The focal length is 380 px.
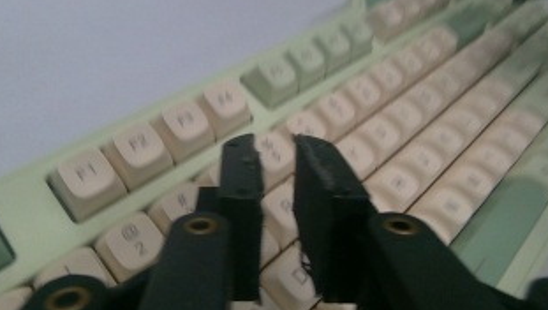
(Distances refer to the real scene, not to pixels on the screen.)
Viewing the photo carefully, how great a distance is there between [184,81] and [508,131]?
6.12 inches

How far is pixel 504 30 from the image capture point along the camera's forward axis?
236 mm

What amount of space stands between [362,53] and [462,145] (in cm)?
6.2

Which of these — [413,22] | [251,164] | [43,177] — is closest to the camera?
[251,164]

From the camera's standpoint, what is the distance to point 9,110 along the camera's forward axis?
0.529 feet

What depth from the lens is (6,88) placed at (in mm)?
168

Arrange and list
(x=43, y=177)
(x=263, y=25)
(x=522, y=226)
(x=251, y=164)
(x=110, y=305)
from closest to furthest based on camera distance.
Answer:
(x=110, y=305)
(x=251, y=164)
(x=43, y=177)
(x=522, y=226)
(x=263, y=25)

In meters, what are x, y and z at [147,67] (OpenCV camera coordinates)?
(-0.067, -0.046, 0.197)

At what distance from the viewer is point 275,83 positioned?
0.510 feet

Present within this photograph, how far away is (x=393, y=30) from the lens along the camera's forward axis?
206 mm

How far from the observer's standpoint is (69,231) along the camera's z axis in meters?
0.108

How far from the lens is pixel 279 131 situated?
144 mm

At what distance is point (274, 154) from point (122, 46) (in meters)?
0.122

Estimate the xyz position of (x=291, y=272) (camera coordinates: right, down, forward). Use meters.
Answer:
(0.005, 0.036, 0.117)

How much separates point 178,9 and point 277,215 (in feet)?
0.542

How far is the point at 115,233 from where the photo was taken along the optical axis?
0.104 m

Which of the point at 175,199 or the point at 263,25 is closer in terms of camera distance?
the point at 175,199

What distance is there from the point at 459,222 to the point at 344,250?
92mm

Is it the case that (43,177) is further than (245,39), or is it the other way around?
(245,39)

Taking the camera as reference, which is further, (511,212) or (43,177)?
(511,212)

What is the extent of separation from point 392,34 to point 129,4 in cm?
15.3

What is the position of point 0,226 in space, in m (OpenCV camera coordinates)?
(-0.080, 0.021, 0.103)

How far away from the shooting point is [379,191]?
14.4cm
